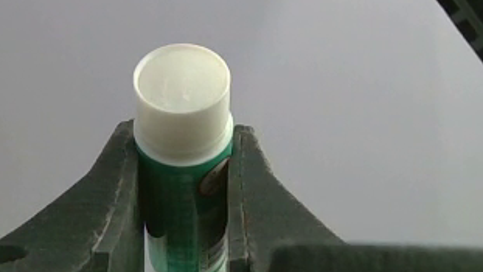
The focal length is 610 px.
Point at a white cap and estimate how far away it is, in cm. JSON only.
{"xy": [180, 80], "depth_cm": 11.4}
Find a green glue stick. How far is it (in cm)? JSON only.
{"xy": [185, 123], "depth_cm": 11.2}
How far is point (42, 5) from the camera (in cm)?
87.8
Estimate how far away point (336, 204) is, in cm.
82.9
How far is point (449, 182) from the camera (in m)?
0.845
